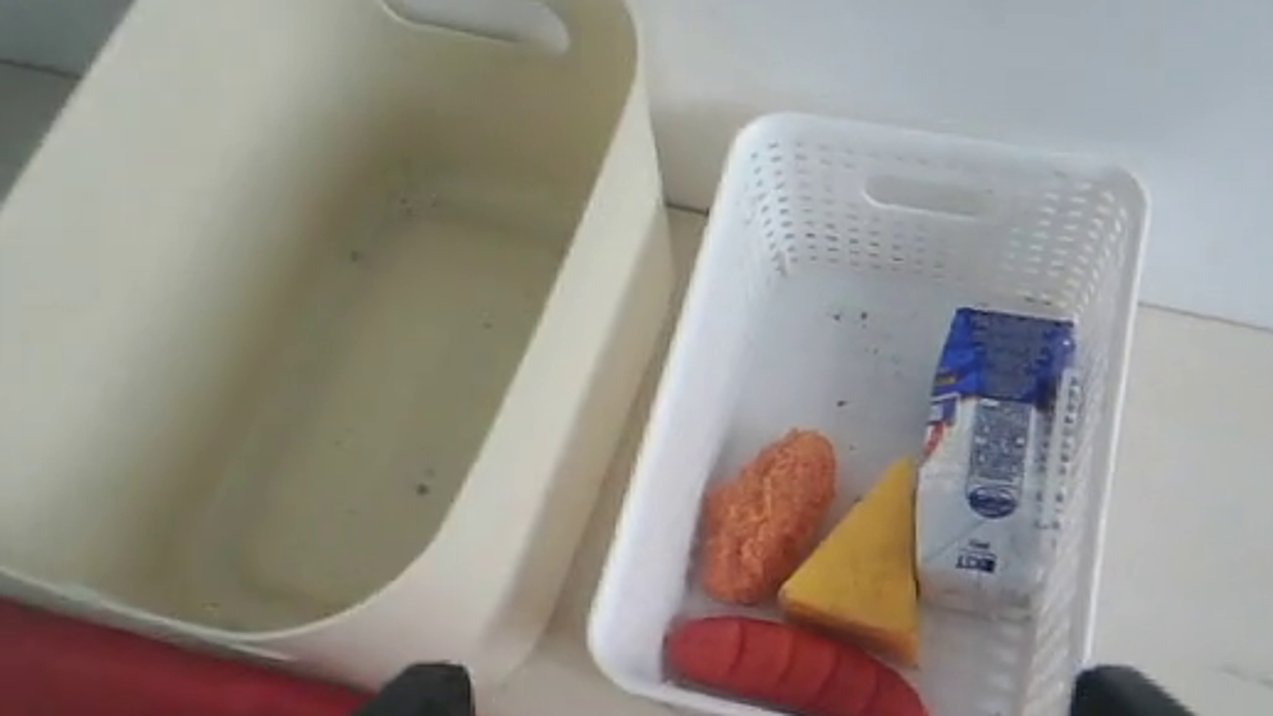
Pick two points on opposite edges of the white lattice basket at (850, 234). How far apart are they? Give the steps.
Physical span ≈ 14.5 cm
Opposite edges: (660, 389), (1105, 482)
Apparent span = √((1105 - 660)² + (482 - 389)²) = 455 px
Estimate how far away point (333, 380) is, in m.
0.508
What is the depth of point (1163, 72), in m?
0.373
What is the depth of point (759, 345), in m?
0.495
